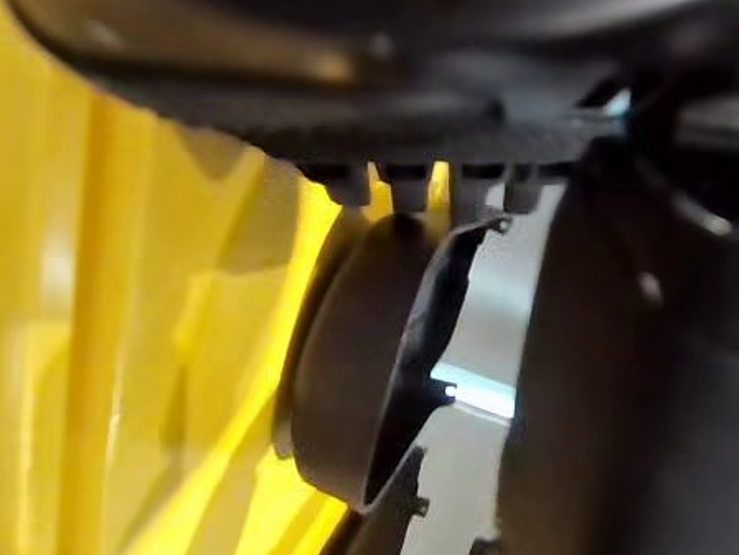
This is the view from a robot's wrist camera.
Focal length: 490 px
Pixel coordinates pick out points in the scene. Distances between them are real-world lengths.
The distance separating the spot at pixel (121, 273) and the spot at pixel (192, 357) is roughly 0.036 m.
Comparing the spot at pixel (10, 260) with the spot at pixel (223, 336), the nearer to the camera is the spot at pixel (10, 260).
The depth at the spot at pixel (170, 410) is 0.131 m.
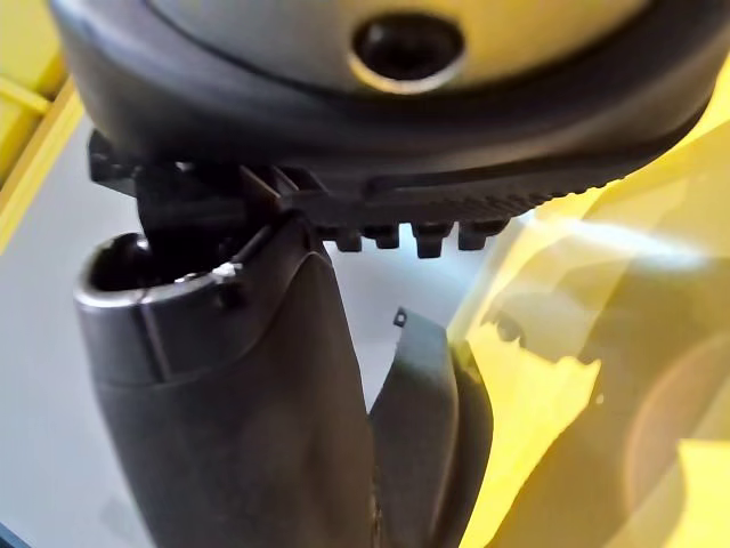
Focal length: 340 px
The distance separating the spot at pixel (461, 46) and the spot at pixel (526, 404) is roughly 0.134 m.
Comparing the spot at pixel (526, 404) with the spot at pixel (461, 46), the nearer to the camera is the spot at pixel (461, 46).
The depth at the spot at pixel (203, 187) is 0.063 m.
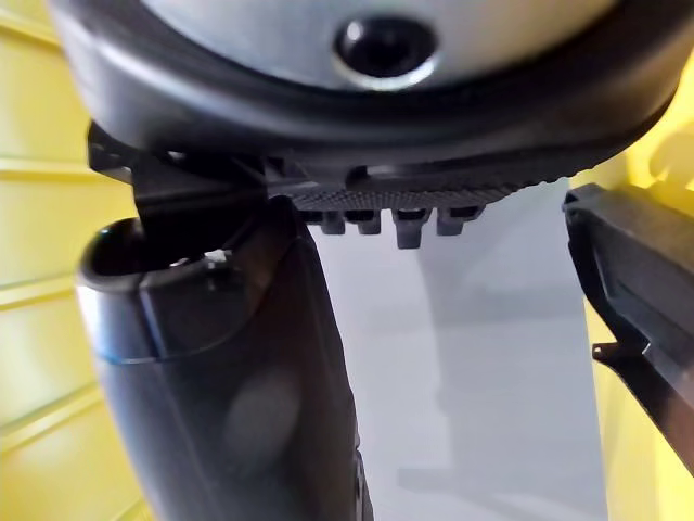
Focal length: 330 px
The distance separating the spot at pixel (643, 482) and the spot at pixel (207, 202) is roughly 0.136 m.
Comparing the spot at pixel (220, 35) with the spot at pixel (227, 181), the nearer to the camera is the spot at pixel (220, 35).
The depth at the spot at pixel (310, 444) is 0.071 m.
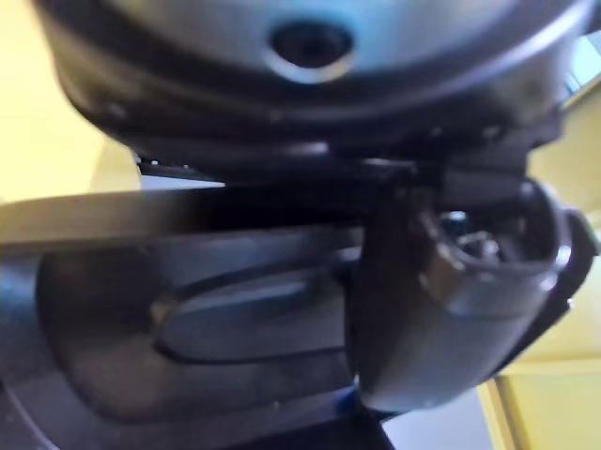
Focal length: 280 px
The distance separating the spot at pixel (123, 204) and the spot at pixel (263, 187) is roughly 0.053 m.
Comparing the spot at pixel (264, 378) with the spot at pixel (263, 187), the nearer to the camera is the spot at pixel (263, 187).
The depth at the spot at pixel (38, 327) is 0.109 m.
